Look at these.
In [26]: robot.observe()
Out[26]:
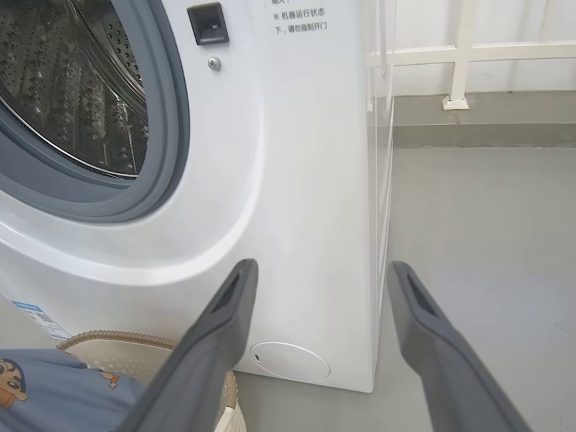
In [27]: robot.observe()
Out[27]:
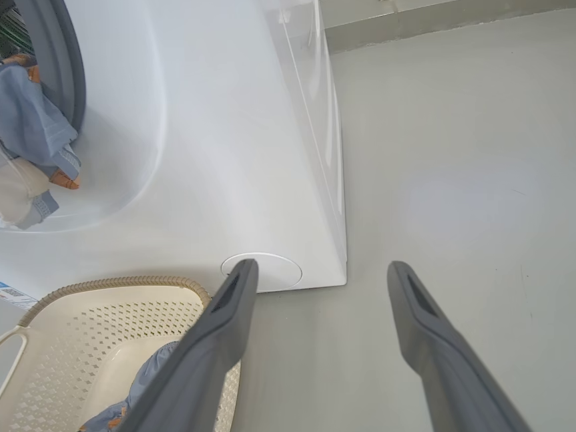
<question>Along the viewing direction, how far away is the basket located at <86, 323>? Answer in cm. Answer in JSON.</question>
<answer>{"estimate_cm": 47.6}</answer>
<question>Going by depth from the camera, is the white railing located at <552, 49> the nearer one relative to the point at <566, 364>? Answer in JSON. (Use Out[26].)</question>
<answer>{"estimate": false}</answer>
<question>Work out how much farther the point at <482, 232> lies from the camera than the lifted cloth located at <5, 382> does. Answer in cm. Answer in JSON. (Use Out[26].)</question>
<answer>{"estimate_cm": 37.4}</answer>
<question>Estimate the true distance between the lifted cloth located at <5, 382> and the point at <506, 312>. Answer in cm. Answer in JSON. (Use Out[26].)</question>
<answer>{"estimate_cm": 61.2}</answer>
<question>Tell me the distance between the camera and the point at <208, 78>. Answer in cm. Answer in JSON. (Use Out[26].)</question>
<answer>{"estimate_cm": 21.9}</answer>
